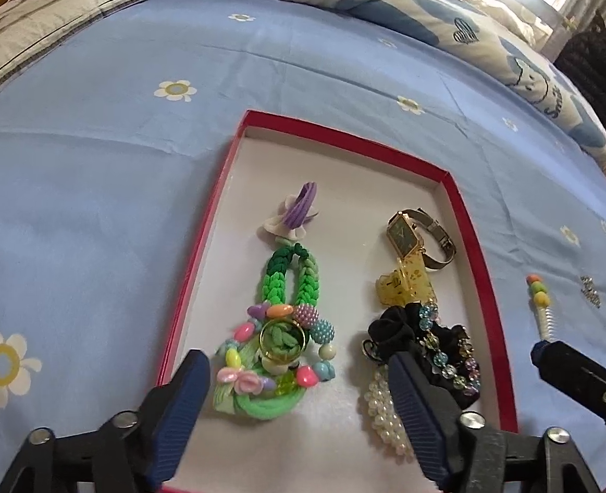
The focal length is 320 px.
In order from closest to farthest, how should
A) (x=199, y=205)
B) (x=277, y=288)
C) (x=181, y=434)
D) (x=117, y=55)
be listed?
(x=181, y=434) → (x=277, y=288) → (x=199, y=205) → (x=117, y=55)

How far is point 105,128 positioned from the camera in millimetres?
245

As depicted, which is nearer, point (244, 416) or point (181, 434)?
point (181, 434)

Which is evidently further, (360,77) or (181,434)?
(360,77)

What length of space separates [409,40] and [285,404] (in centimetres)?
84.5

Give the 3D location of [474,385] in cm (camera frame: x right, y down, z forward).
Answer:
(10.6, 8.3, 16.4)

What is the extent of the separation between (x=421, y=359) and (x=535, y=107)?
1.02 meters

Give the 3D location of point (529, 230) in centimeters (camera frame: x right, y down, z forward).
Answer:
(29.4, -2.7, 34.4)

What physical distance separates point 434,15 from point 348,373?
2.902ft

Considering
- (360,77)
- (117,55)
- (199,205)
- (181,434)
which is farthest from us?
(360,77)

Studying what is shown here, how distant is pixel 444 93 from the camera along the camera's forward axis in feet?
1.71

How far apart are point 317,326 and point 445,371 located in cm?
8.0

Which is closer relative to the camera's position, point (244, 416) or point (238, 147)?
point (244, 416)

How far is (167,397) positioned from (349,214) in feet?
0.68

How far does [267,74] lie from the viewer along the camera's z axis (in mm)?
367

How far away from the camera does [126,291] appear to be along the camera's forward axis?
16.8cm

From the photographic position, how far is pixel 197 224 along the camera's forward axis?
212mm

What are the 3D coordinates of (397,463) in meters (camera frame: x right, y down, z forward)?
(0.055, 0.123, 0.149)

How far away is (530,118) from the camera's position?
0.70 metres

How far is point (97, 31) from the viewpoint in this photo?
1.218 feet

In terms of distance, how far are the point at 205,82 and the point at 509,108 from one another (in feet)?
2.45

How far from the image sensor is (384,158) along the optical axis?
1.004 feet

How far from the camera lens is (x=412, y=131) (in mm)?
382
